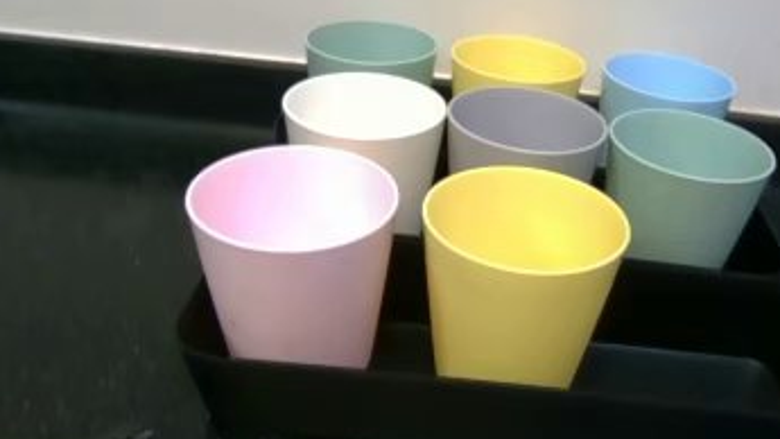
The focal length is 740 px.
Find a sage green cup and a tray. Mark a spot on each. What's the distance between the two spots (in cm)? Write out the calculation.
Sage green cup: at (697, 152), depth ~ 36.0 cm
Tray: at (763, 369), depth ~ 33.9 cm
Gap in the image plane ~ 10.6 cm
Depth gap = 36.0 - 33.9 = 2.1 cm
Straight-line distance = sqrt(gap in the image plane**2 + depth gap**2) = sqrt(10.6**2 + 2.1**2) = 10.8 cm
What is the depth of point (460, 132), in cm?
32.7
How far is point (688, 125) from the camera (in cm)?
35.8
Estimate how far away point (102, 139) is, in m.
0.46
